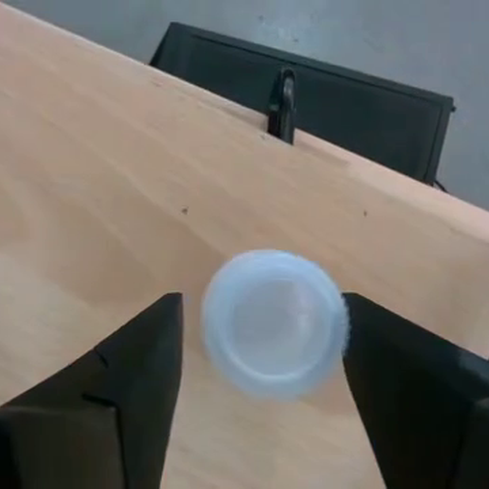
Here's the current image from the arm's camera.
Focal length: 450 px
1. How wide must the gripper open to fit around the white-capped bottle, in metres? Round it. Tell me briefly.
The width of the white-capped bottle is 0.03 m.
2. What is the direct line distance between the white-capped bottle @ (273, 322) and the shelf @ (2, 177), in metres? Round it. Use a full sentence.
The 3D distance between the white-capped bottle and the shelf comes to 0.11 m.
